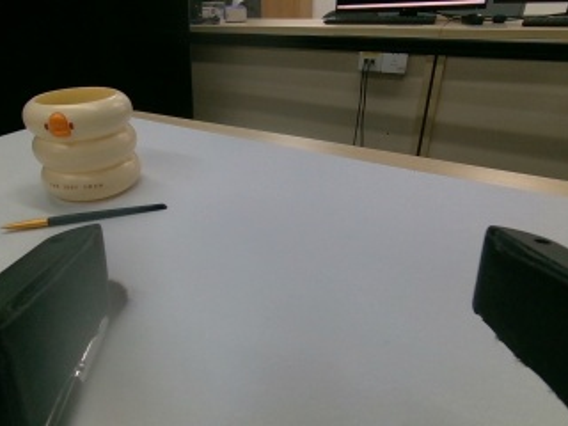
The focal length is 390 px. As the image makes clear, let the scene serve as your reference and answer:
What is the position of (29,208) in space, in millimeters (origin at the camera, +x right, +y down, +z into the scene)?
(-257, -5, 369)

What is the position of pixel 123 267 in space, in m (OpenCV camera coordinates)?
(-0.125, 0.042, 0.292)

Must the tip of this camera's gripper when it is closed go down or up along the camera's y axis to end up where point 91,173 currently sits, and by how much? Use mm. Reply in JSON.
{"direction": "up", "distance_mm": 46}

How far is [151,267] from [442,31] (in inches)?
52.78

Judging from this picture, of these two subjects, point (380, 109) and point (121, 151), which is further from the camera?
point (380, 109)

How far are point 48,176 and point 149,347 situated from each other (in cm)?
24.2

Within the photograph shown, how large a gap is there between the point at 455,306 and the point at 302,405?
127 mm

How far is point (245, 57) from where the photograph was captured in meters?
1.656

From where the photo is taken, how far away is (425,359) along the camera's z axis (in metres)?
0.224

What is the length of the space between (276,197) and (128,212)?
0.146 meters

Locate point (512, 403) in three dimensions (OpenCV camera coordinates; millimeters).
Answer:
(114, 96, 201)

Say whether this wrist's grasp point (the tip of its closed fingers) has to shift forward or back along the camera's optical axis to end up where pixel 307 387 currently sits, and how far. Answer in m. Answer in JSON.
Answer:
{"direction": "forward", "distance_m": 0.093}

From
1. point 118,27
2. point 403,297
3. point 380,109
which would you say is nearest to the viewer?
point 403,297

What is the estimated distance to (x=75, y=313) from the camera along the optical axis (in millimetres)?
71

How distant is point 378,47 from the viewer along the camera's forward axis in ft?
3.627

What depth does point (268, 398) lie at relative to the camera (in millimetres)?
200

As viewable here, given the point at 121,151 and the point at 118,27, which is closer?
the point at 121,151

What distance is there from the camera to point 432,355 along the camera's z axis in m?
0.226

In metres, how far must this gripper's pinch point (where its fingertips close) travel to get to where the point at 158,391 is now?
0.142

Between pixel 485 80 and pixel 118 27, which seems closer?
pixel 118 27

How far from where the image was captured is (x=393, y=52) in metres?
1.096

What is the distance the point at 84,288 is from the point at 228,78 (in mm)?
1790

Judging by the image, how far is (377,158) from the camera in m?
0.546

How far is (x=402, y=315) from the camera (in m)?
0.255

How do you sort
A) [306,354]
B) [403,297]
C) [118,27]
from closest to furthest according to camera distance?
[306,354]
[403,297]
[118,27]

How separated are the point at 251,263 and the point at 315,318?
73 mm

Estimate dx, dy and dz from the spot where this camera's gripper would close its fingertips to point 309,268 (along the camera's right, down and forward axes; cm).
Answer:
(1.9, 3.6, 18.3)
